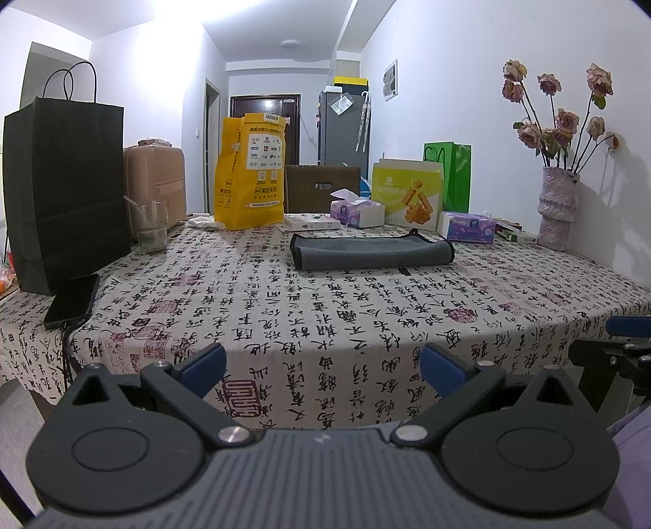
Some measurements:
- Depth estimate for the grey towel near (372, 253), please.
- approx. 49.7 cm
- Depth estimate for the flower vase near (558, 208), please.
- approx. 64.9 cm
- Depth estimate for point (502, 190), please.
- approx. 110.2 cm
- Depth estimate for the table near (326, 318), please.
- approx. 33.9 cm
- Depth estimate for the phone near (73, 301), please.
- approx. 31.3 cm
- Depth estimate for the snack box near (409, 197), please.
- approx. 82.1 cm
